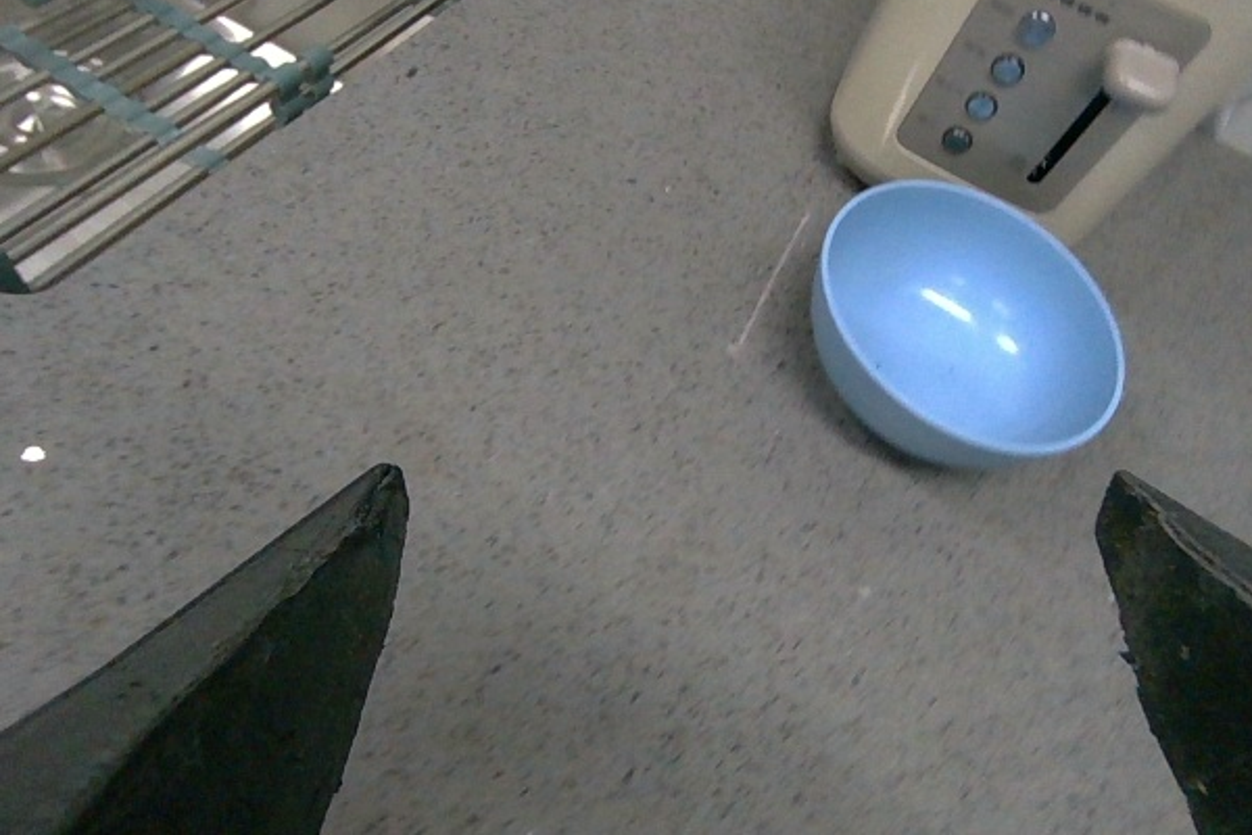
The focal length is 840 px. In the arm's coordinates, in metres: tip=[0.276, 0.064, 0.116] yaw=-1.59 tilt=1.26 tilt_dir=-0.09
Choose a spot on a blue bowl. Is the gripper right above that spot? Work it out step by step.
Blue bowl: at (967, 335)
Going straight down, the gripper lands: below the picture
Error right in the picture ~ 0.178 m
Error up in the picture ~ 0.216 m
Picture right, in the arm's axes = (cos(yaw), sin(yaw)) = (cos(-1.59), sin(-1.59)) = (-0.019, -1.000)
Picture up, in the arm's axes = (-sin(yaw), cos(yaw)) = (1.000, -0.019)
Move = error right * picture right + error up * picture up = 0.178 * (-0.019, -1.000) + 0.216 * (1.000, -0.019) = (0.213, -0.182) m
Goal = tip + move = (0.276, 0.064) + (0.213, -0.182) = (0.489, -0.118) m
Length of the move = sqrt(0.213**2 + (-0.182)**2) = 0.280 m
Lined up (within 0.02 m)? 0.280 >= 0.02, so no
